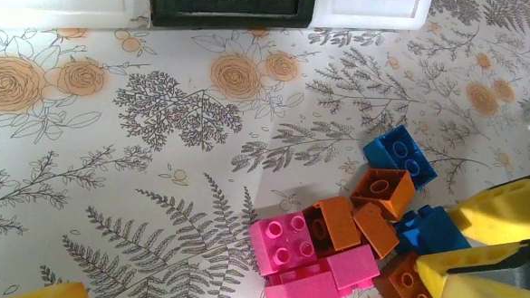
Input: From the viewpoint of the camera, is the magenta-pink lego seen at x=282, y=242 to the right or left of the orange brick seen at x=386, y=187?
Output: left
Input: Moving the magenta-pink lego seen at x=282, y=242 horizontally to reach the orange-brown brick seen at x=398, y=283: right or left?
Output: right
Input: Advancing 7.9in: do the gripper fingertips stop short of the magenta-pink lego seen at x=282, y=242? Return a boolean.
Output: false
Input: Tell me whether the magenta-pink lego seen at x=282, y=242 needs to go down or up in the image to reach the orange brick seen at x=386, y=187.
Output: up
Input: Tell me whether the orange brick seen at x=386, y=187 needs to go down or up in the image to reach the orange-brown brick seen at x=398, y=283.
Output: down
